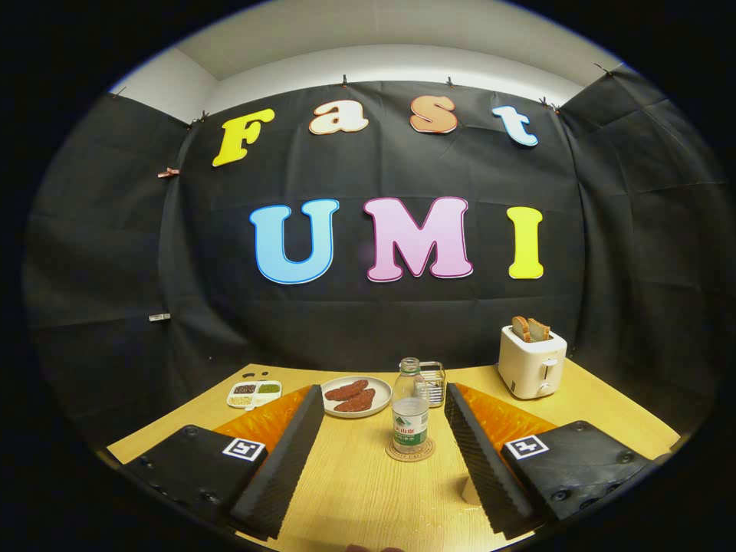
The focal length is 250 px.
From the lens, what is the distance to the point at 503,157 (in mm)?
769

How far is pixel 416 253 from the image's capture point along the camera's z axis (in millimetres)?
770

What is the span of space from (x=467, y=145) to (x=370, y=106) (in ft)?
1.369

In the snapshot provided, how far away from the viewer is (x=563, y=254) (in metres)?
0.777

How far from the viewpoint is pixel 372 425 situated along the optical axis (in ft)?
1.467

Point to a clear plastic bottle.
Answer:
(410, 414)

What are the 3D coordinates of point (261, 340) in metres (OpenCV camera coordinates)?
(-0.391, 0.262, 0.824)

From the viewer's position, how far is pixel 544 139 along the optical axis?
76.0 centimetres

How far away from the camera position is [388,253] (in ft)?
2.534

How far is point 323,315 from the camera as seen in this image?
30.98 inches

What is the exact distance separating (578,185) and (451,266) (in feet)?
2.672

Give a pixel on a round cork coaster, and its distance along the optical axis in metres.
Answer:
(410,452), 0.334 metres

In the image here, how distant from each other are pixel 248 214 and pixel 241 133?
47.3cm

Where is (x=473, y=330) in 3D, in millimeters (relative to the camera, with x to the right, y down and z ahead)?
(350, 209, 769)

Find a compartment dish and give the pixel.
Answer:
(254, 393)

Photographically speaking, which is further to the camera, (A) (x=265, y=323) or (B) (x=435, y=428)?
(A) (x=265, y=323)

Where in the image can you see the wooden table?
[367,491]

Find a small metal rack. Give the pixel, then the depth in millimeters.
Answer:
[435,383], 512 millimeters

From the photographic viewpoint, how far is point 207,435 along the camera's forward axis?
0.213ft

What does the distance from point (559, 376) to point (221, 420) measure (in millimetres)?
836

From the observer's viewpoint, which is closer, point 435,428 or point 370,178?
point 435,428
